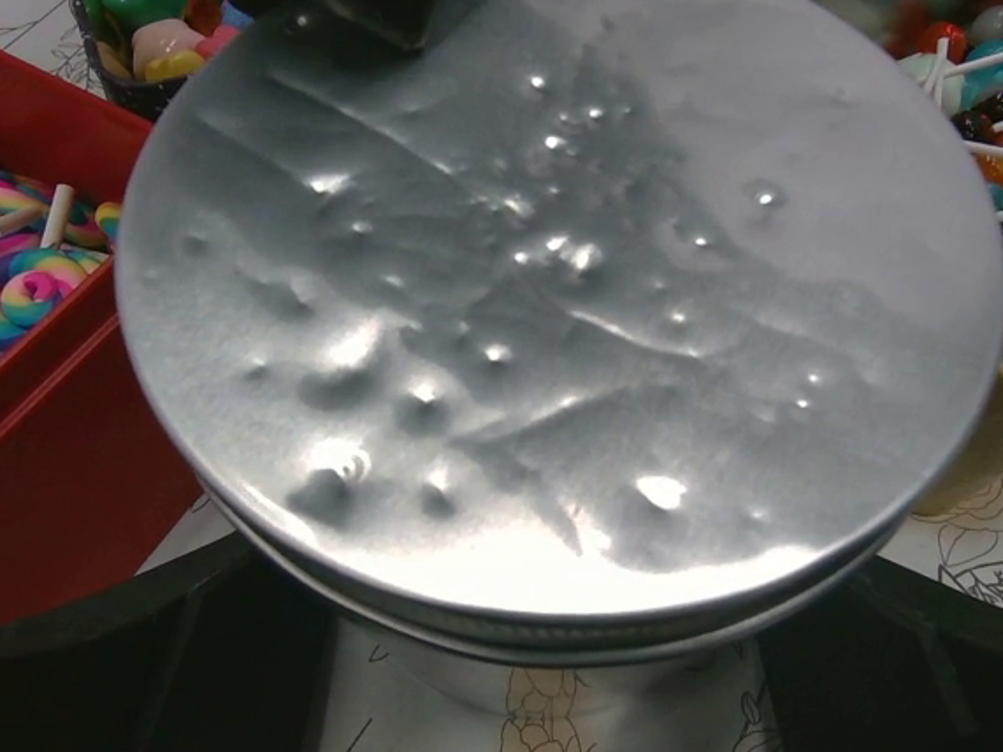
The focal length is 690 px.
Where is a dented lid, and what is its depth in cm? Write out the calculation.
Position in the image: (562, 292)
Edge pixels: (123, 328), (1002, 328)
Apparent span = 1002 - 123 = 879 px
True span: about 7.5 cm
Depth = focal length * true span / apparent span = 690 * 7.5 / 879 = 5.9 cm
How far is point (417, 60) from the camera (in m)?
0.073
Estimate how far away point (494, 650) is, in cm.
5.5
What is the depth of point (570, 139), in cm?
6.9
